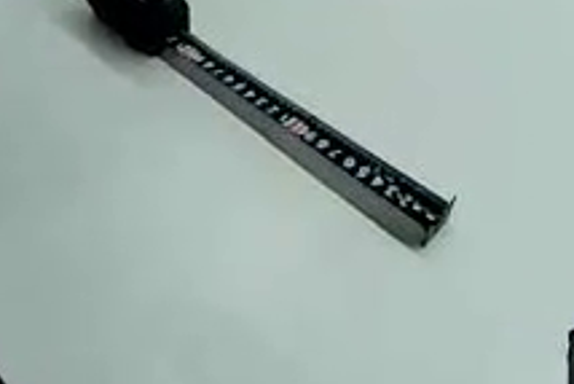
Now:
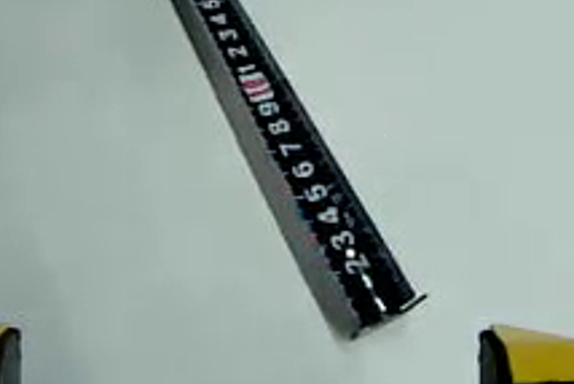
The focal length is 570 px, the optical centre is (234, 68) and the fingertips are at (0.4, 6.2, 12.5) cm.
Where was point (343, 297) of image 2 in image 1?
[408, 220]
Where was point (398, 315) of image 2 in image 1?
[444, 218]
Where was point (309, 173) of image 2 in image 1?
[354, 162]
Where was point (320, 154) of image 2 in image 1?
[354, 149]
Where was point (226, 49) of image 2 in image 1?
[267, 111]
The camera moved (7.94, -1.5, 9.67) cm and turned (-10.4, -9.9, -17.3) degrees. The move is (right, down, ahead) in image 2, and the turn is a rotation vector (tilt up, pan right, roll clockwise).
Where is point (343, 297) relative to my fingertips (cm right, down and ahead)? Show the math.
Same point in image 1: (408, 220)
Lens distortion: large, but it has little effect on this depth
Corrected for the turn = (408, 220) rotated by (10.4, 9.9, 17.3) degrees = (471, 181)
Parallax in x = 471 - 343 = 128 px
Pixels from centre = 471 - 234 = 237 px
Depth = (focal length * move right - pixels from centre * move ahead) / parallax = (570 * 7.94 - 237 * 9.67) / 128 = (4525.8 - 2291.79) / 128 = 2234.01 / 128 = 17.5 cm
Right of the camera: about 3.6 cm
Down from the camera: about 7.5 cm
From the fingertips = (right, down, depth) - fingertips = (3.6, 7.5, 17.5) - (0.4, 6.2, 12.5) = (3.2, 1.3, 5.0) cm
Between the fingers? no
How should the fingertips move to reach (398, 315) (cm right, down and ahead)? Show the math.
Same point in image 1: (444, 218)
Lens distortion: large, but it has little effect on this depth
Corrected for the turn = (444, 218) rotated by (10.4, 9.9, 17.3) degrees = (509, 191)
Parallax in y = 191 - 315 = -124 px
Pixels from centre = 191 - 68 = 123 px
Depth = (focal length * move down - pixels from centre * move ahead) / parallax = (570 * (-1.5) - 123 * 9.67) / (-124) = (-855 - 1189.41) / (-124) = -2044.41 / (-124) = 16.5 cm
Right of the camera: about 5.2 cm
Down from the camera: about 7.9 cm
From the fingertips = (right, down, depth) - fingertips = (5.2, 7.9, 16.5) - (0.4, 6.2, 12.5) = (4.8, 1.7, 4.0) cm
Between the fingers? no
